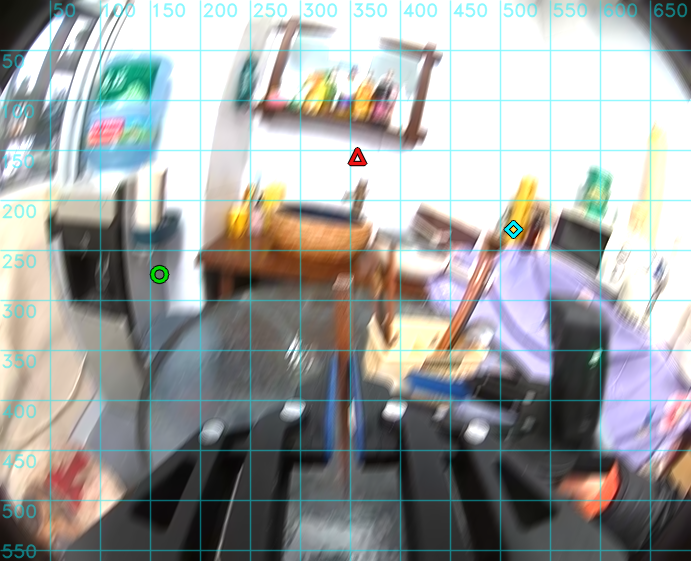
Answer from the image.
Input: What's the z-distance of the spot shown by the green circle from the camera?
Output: 30.9 inches
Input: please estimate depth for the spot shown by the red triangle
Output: 42.8 inches
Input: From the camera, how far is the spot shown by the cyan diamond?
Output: 43.4 inches
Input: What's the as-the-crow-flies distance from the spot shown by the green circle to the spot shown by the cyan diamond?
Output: 61.5 inches
